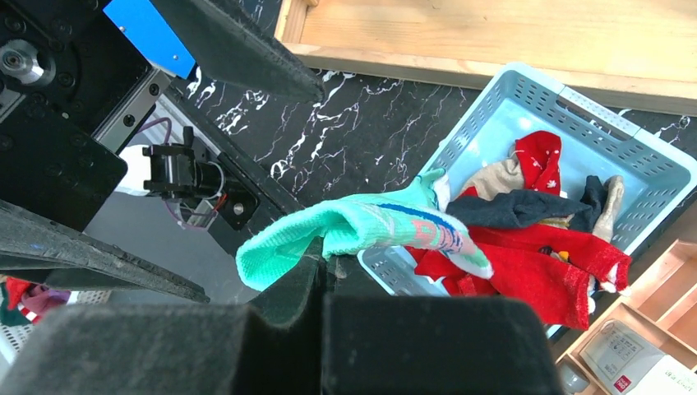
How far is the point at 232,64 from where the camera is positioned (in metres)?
0.16

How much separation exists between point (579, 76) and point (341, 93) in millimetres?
312

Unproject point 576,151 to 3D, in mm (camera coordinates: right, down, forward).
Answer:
(272, -59, 423)

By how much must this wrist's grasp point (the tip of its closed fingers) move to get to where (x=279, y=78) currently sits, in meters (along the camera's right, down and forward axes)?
(-0.023, -0.071, 0.005)

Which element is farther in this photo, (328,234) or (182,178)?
(182,178)

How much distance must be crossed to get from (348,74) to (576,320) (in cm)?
43.2

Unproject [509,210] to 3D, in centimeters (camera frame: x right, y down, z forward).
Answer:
(15.7, 0.9, 34.8)

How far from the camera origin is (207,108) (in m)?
0.65

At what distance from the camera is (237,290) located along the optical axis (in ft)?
1.99

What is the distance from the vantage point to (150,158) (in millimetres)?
487

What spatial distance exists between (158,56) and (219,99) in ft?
0.41

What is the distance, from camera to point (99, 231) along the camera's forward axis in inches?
29.59

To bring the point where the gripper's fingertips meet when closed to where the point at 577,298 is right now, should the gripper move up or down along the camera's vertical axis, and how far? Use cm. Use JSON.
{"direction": "down", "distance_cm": 6.9}

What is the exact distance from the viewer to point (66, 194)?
0.15 meters

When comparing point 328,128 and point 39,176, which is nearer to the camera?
point 39,176

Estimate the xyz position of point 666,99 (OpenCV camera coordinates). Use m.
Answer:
(0.327, -0.105, 0.363)

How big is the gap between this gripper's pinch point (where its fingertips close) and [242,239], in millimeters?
494

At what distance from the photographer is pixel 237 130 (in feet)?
2.05

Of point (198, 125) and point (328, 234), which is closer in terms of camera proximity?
point (328, 234)

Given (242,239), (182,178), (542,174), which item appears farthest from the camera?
(242,239)

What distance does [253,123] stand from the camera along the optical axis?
2.007ft

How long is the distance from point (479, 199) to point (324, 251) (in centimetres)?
33.2

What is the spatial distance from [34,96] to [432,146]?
1.420 ft

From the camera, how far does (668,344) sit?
0.33m

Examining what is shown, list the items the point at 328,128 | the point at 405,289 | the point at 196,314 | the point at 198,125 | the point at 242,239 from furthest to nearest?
1. the point at 198,125
2. the point at 242,239
3. the point at 328,128
4. the point at 405,289
5. the point at 196,314

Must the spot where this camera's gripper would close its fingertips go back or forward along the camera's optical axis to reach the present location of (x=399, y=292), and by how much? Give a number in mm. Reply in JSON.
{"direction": "forward", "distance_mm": 285}
